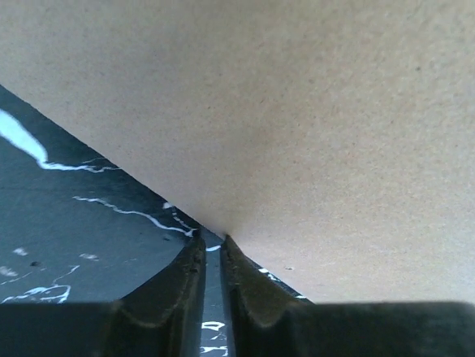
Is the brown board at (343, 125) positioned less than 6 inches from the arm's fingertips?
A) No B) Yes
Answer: B
